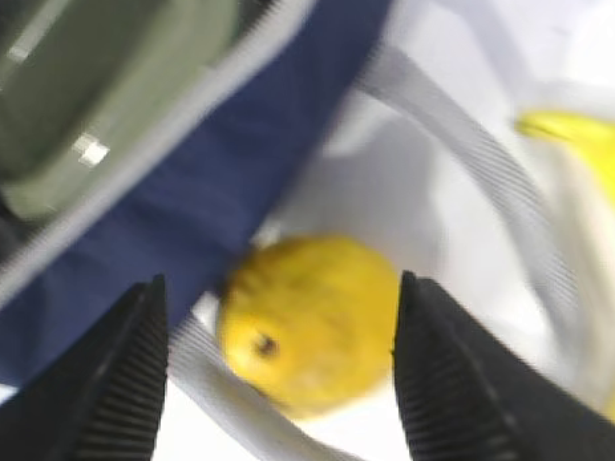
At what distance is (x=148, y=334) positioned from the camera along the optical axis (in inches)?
4.11

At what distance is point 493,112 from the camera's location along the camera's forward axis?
0.254 meters

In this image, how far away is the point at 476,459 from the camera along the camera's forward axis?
0.081 metres

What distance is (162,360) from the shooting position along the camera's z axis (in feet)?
0.379

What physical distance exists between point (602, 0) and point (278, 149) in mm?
125

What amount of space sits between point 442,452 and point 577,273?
14.8 centimetres

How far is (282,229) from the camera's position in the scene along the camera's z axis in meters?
0.324

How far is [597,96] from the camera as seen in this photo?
22.6cm

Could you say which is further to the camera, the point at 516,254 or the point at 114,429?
the point at 516,254

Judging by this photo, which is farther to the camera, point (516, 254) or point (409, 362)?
point (516, 254)

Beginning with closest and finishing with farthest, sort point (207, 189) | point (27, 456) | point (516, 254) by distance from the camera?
1. point (27, 456)
2. point (207, 189)
3. point (516, 254)

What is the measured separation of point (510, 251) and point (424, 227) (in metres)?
0.037

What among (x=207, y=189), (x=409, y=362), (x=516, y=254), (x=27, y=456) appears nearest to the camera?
(x=27, y=456)

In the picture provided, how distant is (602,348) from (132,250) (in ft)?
0.496

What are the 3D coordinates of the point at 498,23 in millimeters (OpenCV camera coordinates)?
(75, -81, 254)

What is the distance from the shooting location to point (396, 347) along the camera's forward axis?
0.120 meters

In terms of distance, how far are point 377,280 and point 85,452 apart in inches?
6.83

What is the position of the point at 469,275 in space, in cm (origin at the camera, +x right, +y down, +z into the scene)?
(6.2, 1.7, 25.6)

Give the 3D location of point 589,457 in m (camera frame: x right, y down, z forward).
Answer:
(0.028, 0.023, 0.069)

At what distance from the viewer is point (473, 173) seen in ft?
0.845

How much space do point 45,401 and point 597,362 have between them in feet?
0.613

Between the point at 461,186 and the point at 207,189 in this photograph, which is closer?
the point at 207,189

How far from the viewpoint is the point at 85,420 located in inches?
3.03
